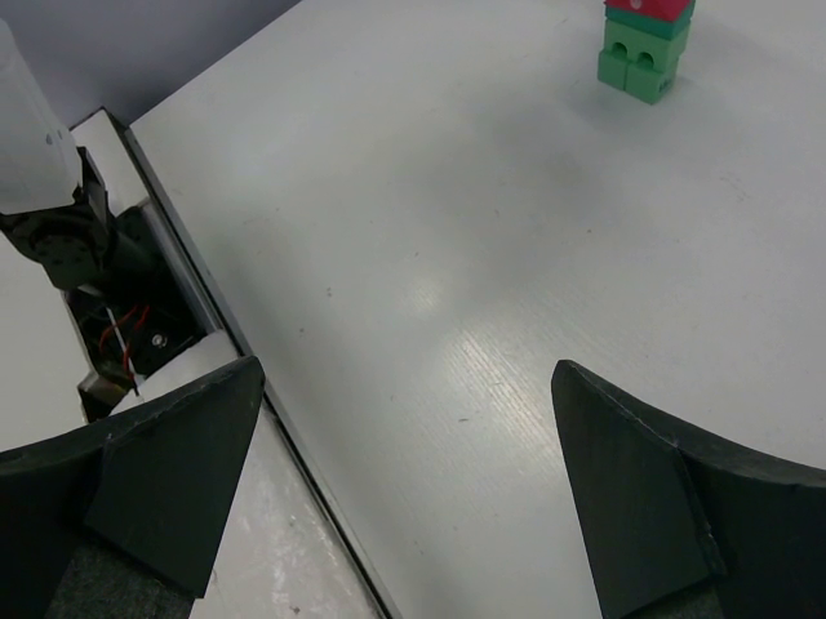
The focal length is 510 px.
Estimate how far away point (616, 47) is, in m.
0.428
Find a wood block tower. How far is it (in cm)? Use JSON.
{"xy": [647, 31], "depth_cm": 39.1}
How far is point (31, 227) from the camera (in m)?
0.367
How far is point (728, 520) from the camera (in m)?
0.062
